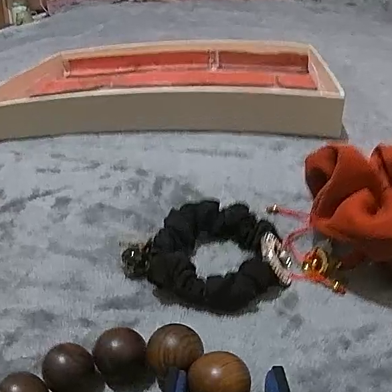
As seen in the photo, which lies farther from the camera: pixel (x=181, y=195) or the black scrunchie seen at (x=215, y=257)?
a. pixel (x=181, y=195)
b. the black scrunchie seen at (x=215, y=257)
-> a.
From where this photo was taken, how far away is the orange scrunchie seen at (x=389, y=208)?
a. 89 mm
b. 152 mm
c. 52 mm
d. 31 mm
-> b.
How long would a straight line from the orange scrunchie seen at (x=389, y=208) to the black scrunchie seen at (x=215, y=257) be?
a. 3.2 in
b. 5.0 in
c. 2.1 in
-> a.
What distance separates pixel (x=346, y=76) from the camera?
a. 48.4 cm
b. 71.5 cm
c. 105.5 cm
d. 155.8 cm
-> a.
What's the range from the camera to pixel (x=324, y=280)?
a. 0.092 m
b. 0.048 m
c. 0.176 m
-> c.
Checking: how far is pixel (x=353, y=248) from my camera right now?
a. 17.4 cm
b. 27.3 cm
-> a.
